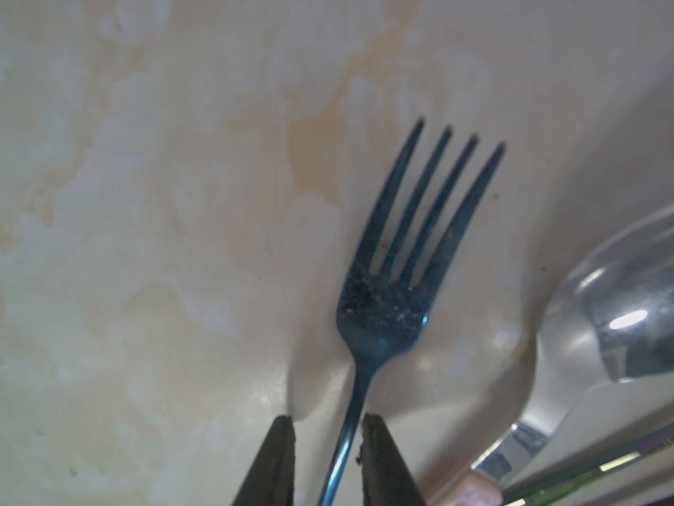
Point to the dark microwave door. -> I'd need a view that shows the dark microwave door, and this one doesn't.
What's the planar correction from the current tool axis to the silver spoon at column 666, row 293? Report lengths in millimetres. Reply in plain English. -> That's 69mm right and 46mm up.
